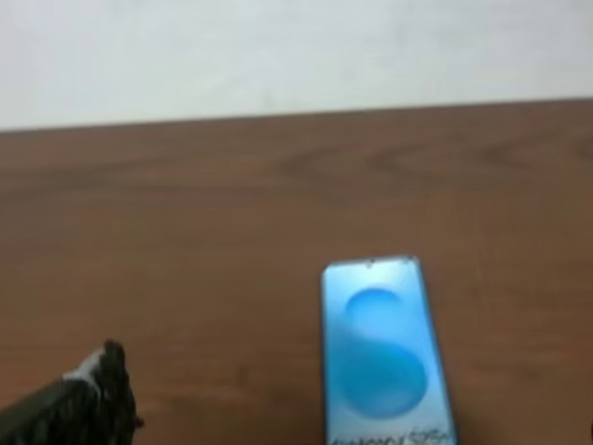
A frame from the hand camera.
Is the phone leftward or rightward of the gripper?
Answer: right
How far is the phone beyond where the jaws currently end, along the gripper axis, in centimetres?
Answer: 17.7
